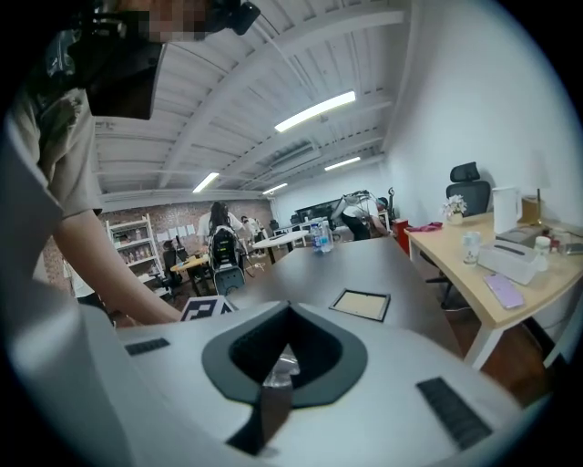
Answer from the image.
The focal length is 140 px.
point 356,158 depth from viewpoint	3829 millimeters.
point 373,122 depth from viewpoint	2788 millimeters.
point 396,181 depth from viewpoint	3466 millimeters.
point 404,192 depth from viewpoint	3049 millimeters.
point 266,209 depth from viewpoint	5215 millimeters.
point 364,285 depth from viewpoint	443 millimeters.
